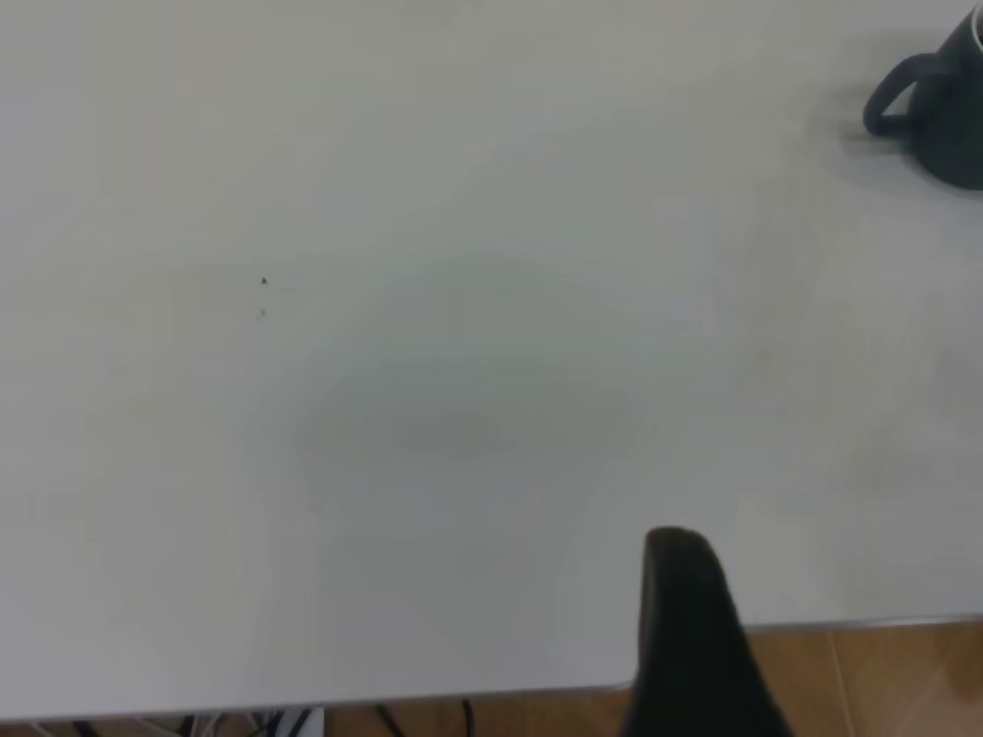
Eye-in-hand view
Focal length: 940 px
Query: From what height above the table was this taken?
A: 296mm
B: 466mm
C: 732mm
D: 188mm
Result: B
